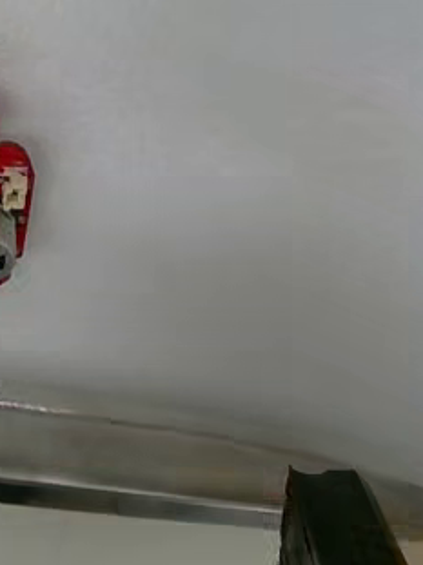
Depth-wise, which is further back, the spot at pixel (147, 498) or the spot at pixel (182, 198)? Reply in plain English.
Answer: From the camera's viewpoint, the farther of the spot at pixel (147, 498) and the spot at pixel (182, 198) is the spot at pixel (147, 498).
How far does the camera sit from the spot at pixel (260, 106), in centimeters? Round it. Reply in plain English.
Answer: Looking through the camera, the spot at pixel (260, 106) is about 20 cm away.
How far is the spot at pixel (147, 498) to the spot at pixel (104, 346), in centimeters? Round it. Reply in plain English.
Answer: The spot at pixel (147, 498) and the spot at pixel (104, 346) are 5 cm apart.
